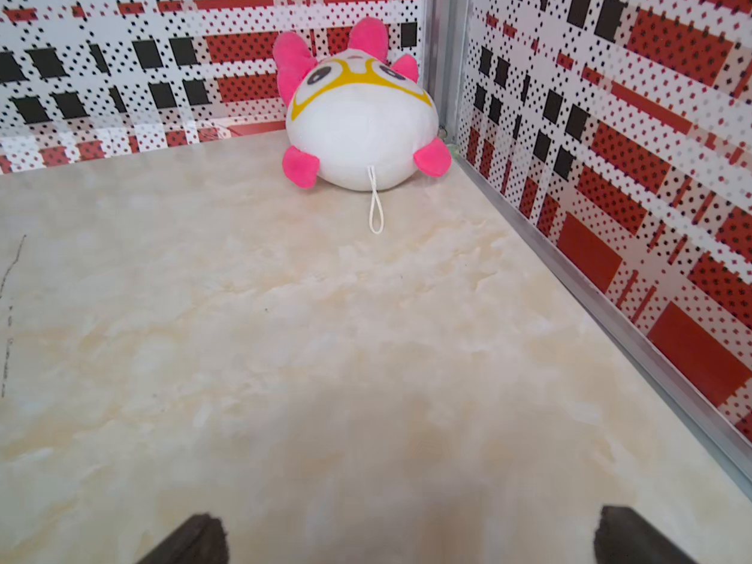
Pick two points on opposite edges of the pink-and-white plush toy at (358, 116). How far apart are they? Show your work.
True size: about 11.5 cm
Endpoints: (346, 49), (372, 191)
Apparent size = sqrt((372 - 346)^2 + (191 - 49)^2) = 144 px
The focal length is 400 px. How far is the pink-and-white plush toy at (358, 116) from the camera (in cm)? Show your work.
Distance = focal length * true size / apparent size = 400 * 11.5 / 144 = 31.9 cm
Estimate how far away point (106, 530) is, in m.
0.182
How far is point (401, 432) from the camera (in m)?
0.220
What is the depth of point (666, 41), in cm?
25.0
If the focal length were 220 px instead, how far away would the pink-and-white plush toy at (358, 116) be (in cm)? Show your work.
Distance = focal length * true size / apparent size = 220 * 11.5 / 144 = 17.6 cm
